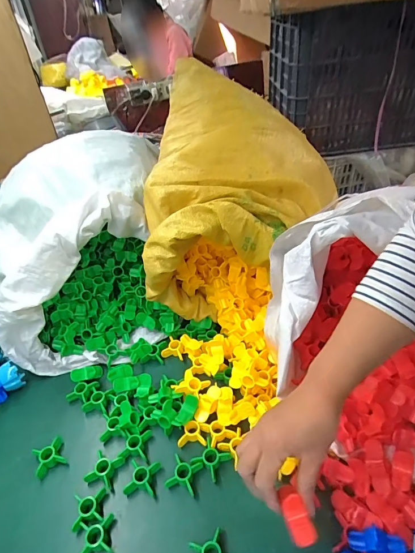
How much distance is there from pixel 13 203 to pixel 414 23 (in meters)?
1.018

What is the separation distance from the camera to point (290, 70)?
2.969 ft

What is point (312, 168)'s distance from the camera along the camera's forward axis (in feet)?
2.003

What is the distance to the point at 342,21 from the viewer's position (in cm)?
82.0

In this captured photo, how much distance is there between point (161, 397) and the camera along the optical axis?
1.685 feet

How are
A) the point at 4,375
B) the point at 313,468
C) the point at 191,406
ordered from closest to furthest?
1. the point at 313,468
2. the point at 191,406
3. the point at 4,375

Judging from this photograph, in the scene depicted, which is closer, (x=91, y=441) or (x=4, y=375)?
(x=91, y=441)

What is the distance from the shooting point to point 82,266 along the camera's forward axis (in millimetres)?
653

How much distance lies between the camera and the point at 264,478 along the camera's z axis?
1.106 ft

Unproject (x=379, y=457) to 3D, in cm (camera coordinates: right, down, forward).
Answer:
(20.9, 22.0, 41.0)

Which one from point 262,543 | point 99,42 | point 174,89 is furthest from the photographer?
point 99,42

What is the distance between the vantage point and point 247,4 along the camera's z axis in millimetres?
1093

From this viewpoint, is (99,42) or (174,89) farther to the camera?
(99,42)

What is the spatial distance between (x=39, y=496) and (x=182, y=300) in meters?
0.349

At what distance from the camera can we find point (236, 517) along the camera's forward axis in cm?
41.8

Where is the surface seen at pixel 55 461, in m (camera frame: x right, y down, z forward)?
(-0.218, 0.265, 0.475)

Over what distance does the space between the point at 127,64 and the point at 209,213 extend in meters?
1.402

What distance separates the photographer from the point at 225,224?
49.3 centimetres

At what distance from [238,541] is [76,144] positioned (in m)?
0.691

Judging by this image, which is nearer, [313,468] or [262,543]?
[313,468]

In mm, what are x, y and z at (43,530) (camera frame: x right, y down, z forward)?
(-209, 323, 423)

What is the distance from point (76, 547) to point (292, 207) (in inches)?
22.38

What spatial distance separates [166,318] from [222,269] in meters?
0.138
